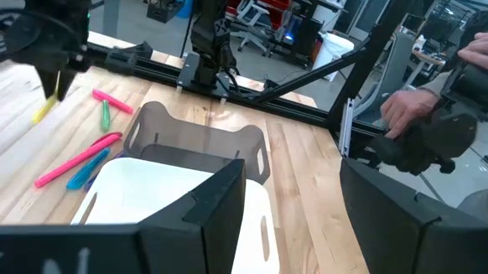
To blur out the blue marker located at (x=80, y=178) for privacy, which half of the image should I blur, right or left?
left
If a grasp were aimed at the exact centre of this view, on which side of the white tray located at (x=138, y=185) would the gripper close, right or left?
right
